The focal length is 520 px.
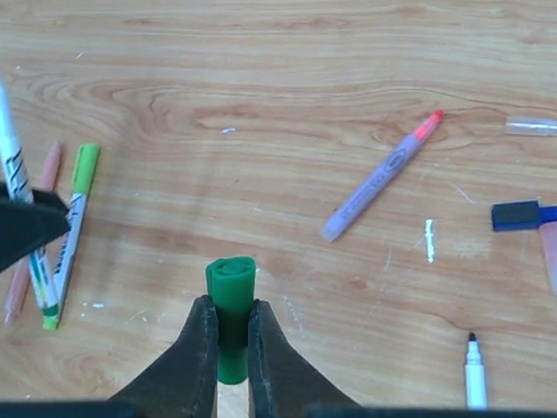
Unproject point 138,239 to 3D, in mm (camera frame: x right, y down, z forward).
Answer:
(-98, 21, 354)

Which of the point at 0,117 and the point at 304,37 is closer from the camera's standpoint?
the point at 0,117

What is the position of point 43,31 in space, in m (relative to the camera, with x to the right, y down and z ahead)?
(-0.211, -0.159, 0.456)

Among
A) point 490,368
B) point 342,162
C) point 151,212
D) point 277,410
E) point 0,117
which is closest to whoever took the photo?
point 277,410

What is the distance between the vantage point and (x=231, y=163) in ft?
1.17

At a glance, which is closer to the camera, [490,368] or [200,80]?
[490,368]

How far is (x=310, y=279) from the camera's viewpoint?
12.37 inches

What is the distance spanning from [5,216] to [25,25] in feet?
1.00

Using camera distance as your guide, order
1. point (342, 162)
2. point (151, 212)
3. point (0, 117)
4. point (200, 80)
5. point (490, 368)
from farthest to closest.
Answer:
point (200, 80) > point (151, 212) > point (342, 162) > point (490, 368) > point (0, 117)

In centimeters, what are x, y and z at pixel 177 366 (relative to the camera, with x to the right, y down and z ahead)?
(-1.9, 2.9, 9.2)

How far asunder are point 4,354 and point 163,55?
0.838ft

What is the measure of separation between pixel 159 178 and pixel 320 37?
0.497 feet

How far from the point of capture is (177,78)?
0.40 m

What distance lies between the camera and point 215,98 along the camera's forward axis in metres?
0.38

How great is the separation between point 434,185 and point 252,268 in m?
0.21

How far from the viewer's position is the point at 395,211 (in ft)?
1.04

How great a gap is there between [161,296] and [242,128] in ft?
0.42

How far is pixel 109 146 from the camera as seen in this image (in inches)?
15.34

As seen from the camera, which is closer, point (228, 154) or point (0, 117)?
point (0, 117)

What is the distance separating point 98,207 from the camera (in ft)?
1.22

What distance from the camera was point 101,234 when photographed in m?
0.36

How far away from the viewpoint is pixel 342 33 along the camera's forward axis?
14.66 inches

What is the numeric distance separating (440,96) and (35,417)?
0.34m
